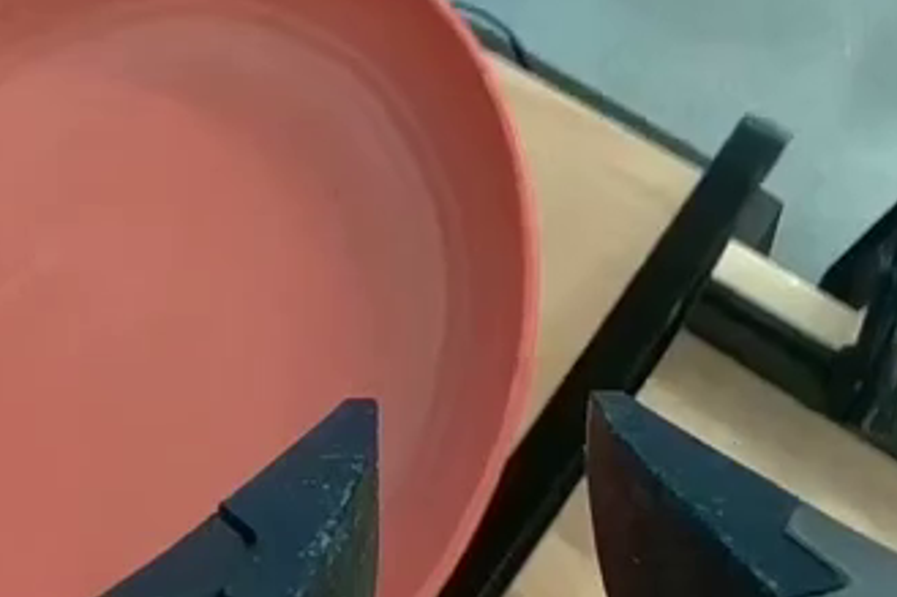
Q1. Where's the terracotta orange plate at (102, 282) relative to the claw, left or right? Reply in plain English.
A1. With respect to the fingers, the terracotta orange plate is located on the left.

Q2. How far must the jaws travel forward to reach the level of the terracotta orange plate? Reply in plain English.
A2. The approach-axis offset between the TCP and the terracotta orange plate is 9.9 cm.

